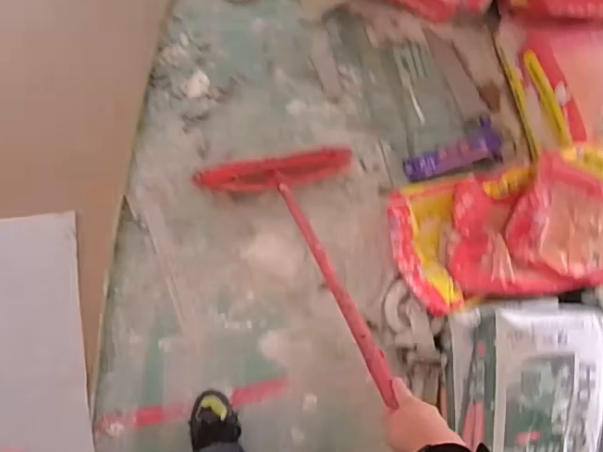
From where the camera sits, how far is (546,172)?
51.39 inches

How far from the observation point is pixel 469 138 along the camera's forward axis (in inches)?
56.90

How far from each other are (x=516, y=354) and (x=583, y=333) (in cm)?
18.8

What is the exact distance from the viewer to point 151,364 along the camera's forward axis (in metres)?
1.286

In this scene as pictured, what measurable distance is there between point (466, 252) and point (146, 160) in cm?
82.0

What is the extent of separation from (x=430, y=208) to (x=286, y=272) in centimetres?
38.2

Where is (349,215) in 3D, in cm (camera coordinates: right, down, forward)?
(12.3, -2.6, 144.7)

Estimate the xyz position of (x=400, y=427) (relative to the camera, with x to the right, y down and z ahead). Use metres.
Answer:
(0.111, 0.222, 0.597)

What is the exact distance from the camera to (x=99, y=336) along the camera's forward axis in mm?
1259

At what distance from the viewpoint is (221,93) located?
141.1 centimetres

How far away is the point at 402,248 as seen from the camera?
52.08 inches

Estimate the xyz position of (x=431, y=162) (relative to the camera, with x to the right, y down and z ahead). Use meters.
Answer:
(0.324, -0.163, 1.400)

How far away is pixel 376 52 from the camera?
1504mm

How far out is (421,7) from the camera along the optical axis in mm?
1479

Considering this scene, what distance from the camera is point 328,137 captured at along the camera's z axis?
1.422m
